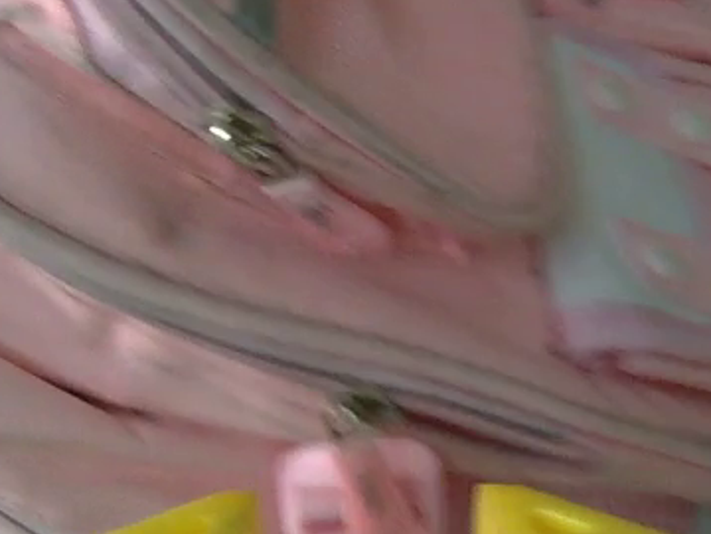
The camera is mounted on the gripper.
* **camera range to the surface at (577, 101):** 9.2 inches
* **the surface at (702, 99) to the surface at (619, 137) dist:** 1.8 inches
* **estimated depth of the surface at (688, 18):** 10.8 inches
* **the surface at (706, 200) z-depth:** 9.4 inches
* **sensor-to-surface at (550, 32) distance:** 9.7 inches
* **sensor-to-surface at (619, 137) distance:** 9.2 inches
